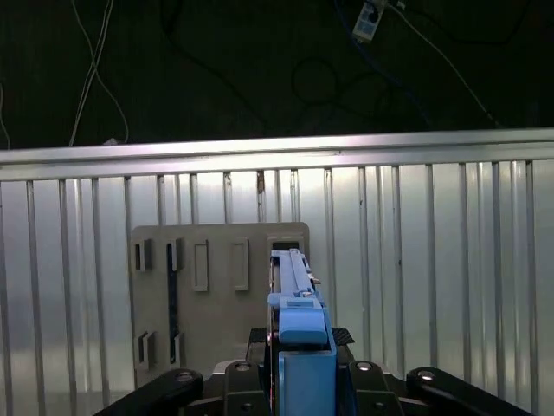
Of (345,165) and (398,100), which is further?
(398,100)

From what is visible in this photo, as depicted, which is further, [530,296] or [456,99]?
[456,99]

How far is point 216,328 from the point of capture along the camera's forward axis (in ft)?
1.321

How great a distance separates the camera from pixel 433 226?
0.407 m

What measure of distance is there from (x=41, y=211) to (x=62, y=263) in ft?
0.218

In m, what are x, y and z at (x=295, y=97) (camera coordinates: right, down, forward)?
(0.075, -0.413, 1.241)

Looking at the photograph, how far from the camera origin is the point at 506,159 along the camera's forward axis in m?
0.402

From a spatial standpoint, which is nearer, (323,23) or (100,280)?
(100,280)

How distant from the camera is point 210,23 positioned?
4.068 ft

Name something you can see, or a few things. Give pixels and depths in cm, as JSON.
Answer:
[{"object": "disk", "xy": [296, 299], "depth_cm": 14.4}]

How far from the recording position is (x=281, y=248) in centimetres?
37.6

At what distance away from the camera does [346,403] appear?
109 mm

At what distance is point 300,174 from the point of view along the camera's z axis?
40.8 centimetres

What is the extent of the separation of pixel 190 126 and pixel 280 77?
373mm

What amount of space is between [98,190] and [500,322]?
1.670 feet

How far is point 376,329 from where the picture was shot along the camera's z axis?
1.342ft

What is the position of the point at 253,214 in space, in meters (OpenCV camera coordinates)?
(-0.026, 0.003, 0.409)

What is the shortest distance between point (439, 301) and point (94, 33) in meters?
1.431
